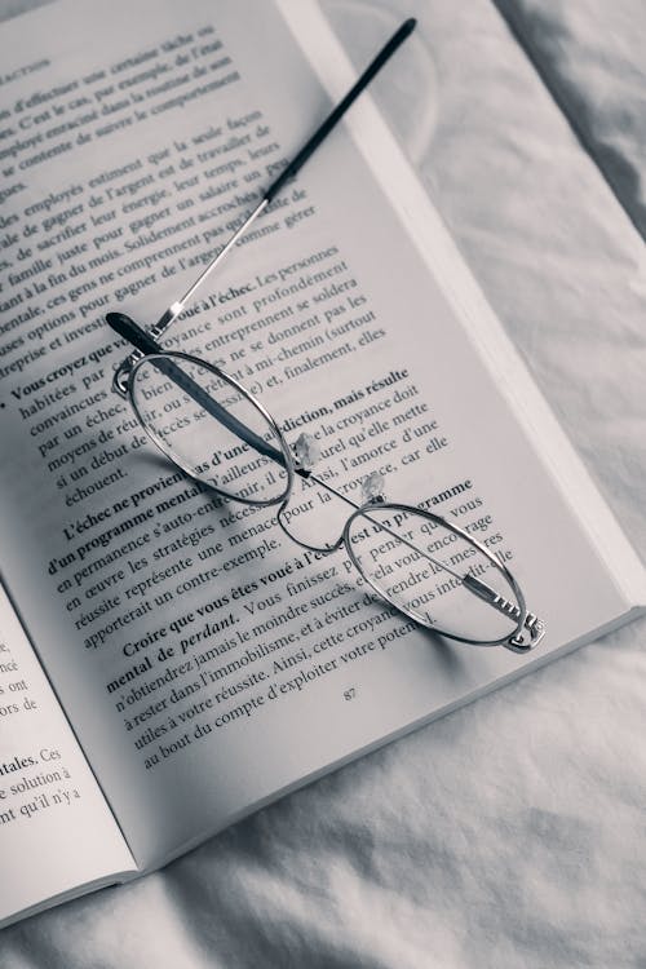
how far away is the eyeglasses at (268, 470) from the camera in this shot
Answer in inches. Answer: 18.7
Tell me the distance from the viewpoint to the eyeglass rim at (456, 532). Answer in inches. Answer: 17.9
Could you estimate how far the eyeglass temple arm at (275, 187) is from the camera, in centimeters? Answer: 49.7
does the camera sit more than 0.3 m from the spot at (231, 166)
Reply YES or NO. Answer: YES.
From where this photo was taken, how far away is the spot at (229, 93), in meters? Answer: 0.508
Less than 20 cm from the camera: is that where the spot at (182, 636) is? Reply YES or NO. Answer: NO.
